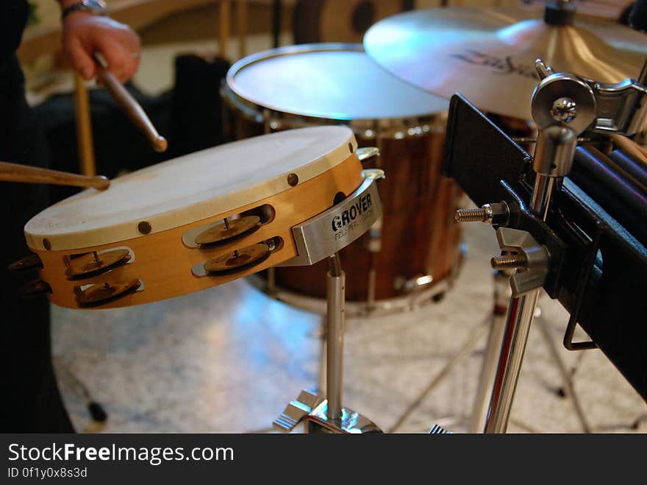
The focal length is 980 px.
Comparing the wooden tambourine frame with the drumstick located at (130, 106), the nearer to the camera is the wooden tambourine frame.
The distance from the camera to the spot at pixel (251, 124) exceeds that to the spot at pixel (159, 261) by 380mm.
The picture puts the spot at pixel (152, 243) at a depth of 653mm.
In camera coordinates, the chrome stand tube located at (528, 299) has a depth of 671mm.
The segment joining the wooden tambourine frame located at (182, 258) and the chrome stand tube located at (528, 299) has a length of 238mm.
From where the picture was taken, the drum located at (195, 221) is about 655mm away.
